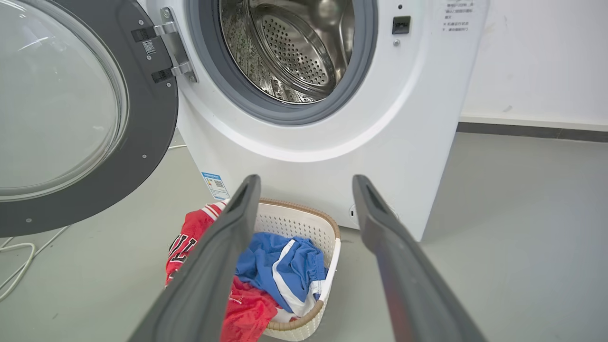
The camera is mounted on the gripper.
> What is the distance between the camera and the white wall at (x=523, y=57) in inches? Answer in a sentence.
The white wall at (x=523, y=57) lies at roughly 28.1 inches from the camera.
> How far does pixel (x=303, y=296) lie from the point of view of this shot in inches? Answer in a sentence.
The distance between the lens and pixel (x=303, y=296) is 17.6 inches.
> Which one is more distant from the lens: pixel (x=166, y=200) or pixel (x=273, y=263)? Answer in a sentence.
Looking at pixel (x=166, y=200) and pixel (x=273, y=263), the one further back is pixel (x=166, y=200).
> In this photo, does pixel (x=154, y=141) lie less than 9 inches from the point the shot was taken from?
no
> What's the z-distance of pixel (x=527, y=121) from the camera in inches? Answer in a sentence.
From where the picture was taken, pixel (x=527, y=121) is about 31.9 inches away.
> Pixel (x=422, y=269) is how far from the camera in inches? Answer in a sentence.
The estimated depth of pixel (x=422, y=269) from the camera is 2.6 inches.
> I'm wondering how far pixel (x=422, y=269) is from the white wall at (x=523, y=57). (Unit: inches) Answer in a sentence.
The 3D distance between the white wall at (x=523, y=57) and pixel (x=422, y=269) comes to 39.8 inches.
